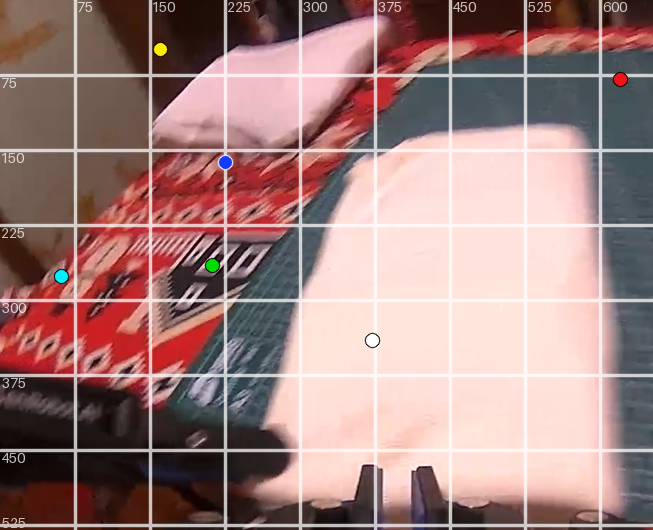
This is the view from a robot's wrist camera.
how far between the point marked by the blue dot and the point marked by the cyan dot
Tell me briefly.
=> Estimated: 221 mm.
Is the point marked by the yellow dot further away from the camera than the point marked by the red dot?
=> Yes
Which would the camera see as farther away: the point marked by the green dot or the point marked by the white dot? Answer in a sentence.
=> It would be the point marked by the green dot.
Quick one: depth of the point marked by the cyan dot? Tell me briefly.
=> 562 mm, roughly.
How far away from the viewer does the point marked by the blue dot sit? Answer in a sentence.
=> It's about 595 mm away.
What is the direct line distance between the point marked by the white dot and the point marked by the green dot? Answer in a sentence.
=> It's about 229 mm.
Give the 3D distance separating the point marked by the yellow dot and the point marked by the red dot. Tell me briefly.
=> Looks like 1729 mm.
